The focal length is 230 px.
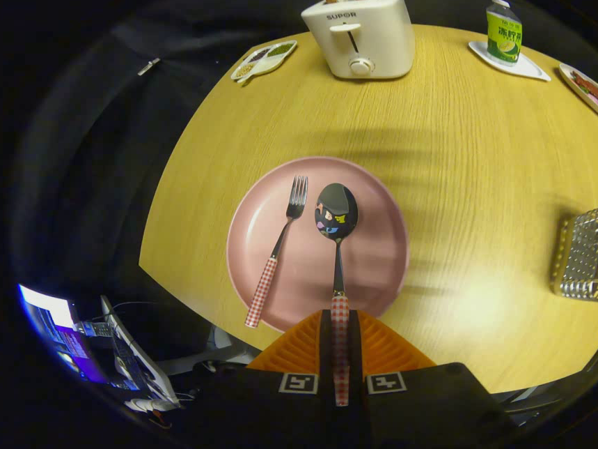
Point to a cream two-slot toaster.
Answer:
[361, 34]

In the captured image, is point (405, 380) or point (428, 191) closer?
point (405, 380)

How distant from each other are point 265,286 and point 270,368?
0.17 metres

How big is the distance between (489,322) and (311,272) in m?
0.21

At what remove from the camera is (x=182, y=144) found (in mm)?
467

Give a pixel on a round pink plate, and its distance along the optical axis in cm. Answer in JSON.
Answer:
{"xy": [379, 243], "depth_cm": 22.0}

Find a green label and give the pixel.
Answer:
(504,31)

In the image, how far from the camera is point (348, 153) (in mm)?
268

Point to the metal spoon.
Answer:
[337,257]

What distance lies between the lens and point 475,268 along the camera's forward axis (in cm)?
17.4

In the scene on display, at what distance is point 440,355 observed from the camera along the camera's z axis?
169 millimetres

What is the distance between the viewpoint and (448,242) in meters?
0.20

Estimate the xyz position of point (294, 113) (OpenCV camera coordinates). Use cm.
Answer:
(-1.6, -20.3, 32.8)

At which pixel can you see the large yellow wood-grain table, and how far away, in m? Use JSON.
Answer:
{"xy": [483, 173], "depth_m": 0.186}

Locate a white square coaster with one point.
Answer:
(514, 65)

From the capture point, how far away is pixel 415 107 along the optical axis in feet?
0.79

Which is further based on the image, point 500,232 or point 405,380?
point 500,232

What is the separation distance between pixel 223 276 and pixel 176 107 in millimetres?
869

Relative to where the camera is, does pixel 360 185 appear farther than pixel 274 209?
No

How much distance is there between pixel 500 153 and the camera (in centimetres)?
17.6

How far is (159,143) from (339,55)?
0.82m

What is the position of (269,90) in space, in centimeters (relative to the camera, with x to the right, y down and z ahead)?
(-7.3, -30.2, 38.0)

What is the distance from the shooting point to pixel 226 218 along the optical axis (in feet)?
1.08
